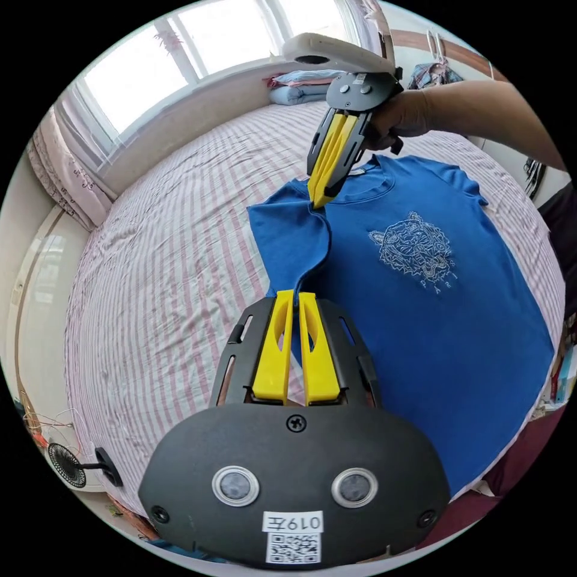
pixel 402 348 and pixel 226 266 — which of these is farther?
pixel 226 266

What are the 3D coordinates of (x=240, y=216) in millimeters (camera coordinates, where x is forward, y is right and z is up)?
(371, -122, 181)

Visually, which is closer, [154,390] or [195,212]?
[154,390]

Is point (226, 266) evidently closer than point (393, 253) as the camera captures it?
No

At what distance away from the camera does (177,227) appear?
1.360 ft

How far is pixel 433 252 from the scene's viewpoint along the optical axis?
8.89 inches

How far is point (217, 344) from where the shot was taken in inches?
10.75

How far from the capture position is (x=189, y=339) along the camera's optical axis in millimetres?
286

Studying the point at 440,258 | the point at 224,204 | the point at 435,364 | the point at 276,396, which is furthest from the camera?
the point at 224,204

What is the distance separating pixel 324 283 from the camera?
0.25 metres

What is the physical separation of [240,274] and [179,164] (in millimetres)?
940

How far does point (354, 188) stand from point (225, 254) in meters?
0.31

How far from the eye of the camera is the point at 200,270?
340 millimetres

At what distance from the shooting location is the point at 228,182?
43.8cm

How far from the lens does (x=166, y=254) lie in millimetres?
383

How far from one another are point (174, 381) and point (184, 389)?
1.31 inches

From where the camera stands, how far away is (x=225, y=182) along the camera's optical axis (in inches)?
17.44

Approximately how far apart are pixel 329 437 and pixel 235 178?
0.59 metres

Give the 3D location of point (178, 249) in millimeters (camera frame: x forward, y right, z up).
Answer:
(380, -296, 112)

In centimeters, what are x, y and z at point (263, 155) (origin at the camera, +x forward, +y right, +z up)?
(45.5, -9.3, 46.0)

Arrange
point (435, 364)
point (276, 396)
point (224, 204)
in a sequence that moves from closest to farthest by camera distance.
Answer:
1. point (276, 396)
2. point (435, 364)
3. point (224, 204)

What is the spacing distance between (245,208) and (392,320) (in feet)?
1.28

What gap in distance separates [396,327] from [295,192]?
1.063 ft
